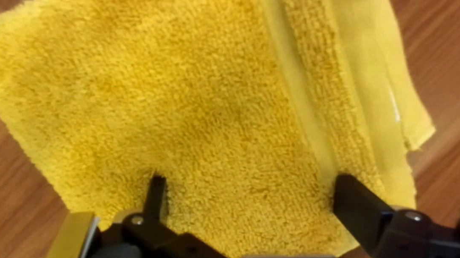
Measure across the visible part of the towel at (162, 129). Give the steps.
True size ≈ 22.9 cm
Edge pixels: (8, 129), (434, 129)
Size in the image = 434 - 8 = 426 px
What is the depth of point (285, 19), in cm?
14.0
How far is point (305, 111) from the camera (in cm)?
15.2
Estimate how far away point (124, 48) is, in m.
0.14
